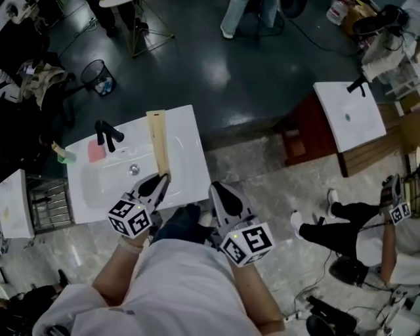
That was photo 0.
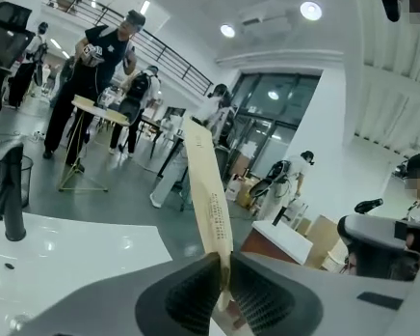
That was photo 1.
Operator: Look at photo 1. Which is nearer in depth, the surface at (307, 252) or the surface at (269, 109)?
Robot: The surface at (307, 252)
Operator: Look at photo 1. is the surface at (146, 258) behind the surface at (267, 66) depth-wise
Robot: No
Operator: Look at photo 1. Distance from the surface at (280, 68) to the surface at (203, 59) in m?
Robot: 3.38 m
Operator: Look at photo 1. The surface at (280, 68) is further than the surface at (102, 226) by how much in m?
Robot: 3.94 m
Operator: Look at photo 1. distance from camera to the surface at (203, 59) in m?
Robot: 5.72 m
